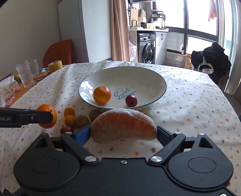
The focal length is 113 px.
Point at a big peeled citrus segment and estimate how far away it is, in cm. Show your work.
Pixel: (123, 125)
Edges: (90, 127), (154, 123)
Apparent size = √((154 − 90)² + (127 − 123)²) = 64 px
Real size ≈ 7.5 cm
Distance from the camera = focal length × real size ÷ apparent size = 113 × 7.5 ÷ 64 = 13.2 cm
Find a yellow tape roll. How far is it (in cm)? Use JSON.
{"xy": [55, 65], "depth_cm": 48.8}
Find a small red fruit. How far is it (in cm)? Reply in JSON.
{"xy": [131, 100], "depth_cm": 22.3}
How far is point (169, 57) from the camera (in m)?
2.537
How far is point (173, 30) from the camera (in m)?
2.138
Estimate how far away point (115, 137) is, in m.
0.123
